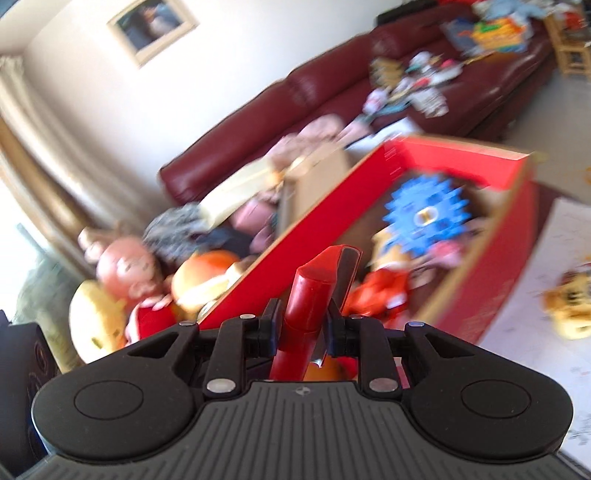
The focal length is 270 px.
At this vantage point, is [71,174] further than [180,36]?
No

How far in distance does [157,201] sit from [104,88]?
81.7 centimetres

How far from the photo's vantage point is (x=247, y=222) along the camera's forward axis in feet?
3.326

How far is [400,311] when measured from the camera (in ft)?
1.035

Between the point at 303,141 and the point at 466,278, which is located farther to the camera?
the point at 303,141

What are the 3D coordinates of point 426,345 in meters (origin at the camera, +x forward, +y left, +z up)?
(0.072, -0.037, -0.032)

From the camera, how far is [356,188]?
44.6 centimetres

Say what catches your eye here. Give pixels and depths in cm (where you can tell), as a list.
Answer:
- blue spiky toy (424, 214): 38.3 cm
- yellow plush toy (570, 306)
- orange-red toy (384, 291): 31.2 cm
- dark red sofa (258, 129): 136.0 cm
- brown carton (317, 177): 82.0 cm
- red cardboard box (295, 229): 43.1 cm

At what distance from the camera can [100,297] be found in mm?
655

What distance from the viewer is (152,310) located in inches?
25.76

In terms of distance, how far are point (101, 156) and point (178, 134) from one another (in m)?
0.522

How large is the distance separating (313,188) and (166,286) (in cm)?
55.6

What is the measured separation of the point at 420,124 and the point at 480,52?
1.142 meters

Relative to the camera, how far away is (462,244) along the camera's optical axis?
362 mm

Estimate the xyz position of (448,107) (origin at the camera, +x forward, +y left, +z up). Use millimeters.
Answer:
(1009, -648, 587)

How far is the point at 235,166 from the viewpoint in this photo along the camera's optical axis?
138.0 cm

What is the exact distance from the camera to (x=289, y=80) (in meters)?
1.411

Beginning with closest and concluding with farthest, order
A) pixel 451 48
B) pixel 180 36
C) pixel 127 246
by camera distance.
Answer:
pixel 127 246, pixel 180 36, pixel 451 48
